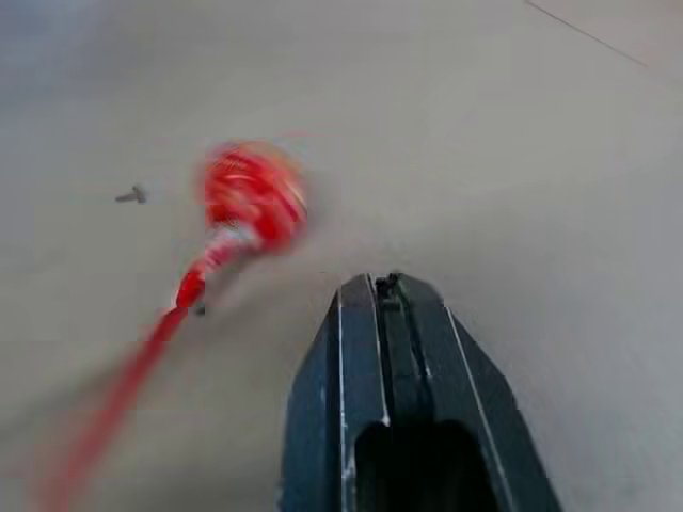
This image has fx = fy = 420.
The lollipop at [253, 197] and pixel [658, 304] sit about 0.11 meters from each other.
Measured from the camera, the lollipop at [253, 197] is 0.11 meters away.
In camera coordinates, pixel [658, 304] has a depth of 0.11 meters.
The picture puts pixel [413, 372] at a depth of 0.06 meters.
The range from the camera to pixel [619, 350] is 0.10 meters.
